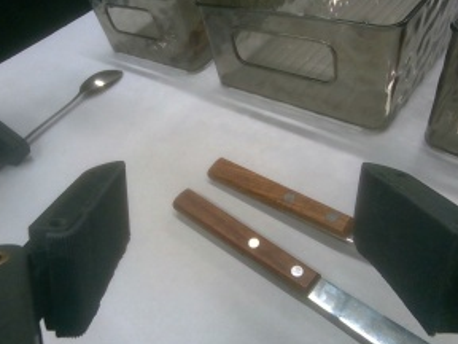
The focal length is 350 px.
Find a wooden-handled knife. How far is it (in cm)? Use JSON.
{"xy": [369, 327], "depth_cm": 15.4}
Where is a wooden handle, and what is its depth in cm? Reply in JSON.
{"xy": [205, 214], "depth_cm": 20.8}
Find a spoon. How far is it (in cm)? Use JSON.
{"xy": [99, 83], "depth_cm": 37.0}
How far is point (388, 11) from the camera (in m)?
0.33
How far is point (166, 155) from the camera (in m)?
0.27
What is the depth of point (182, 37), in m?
0.31
